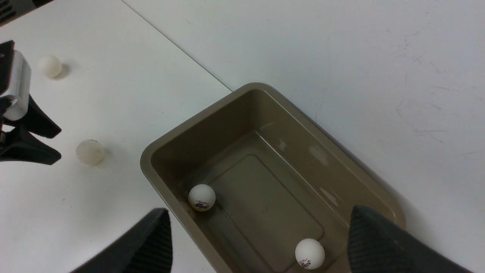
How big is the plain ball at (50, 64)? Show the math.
Actual size ~ 3.9 cm
Opposite edges: (42, 73), (57, 58)
Size in the image = sqrt((57 - 42)**2 + (73 - 58)**2) = 21 px
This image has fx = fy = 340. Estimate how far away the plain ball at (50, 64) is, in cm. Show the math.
Depth = focal length * actual size / size in the image = 340 * 3.9 / 21 = 63.1 cm
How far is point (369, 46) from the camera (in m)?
0.358
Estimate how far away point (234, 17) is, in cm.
50.0
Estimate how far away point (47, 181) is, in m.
0.549
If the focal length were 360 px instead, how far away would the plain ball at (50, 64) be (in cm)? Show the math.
Depth = focal length * actual size / size in the image = 360 * 3.9 / 21 = 66.9 cm
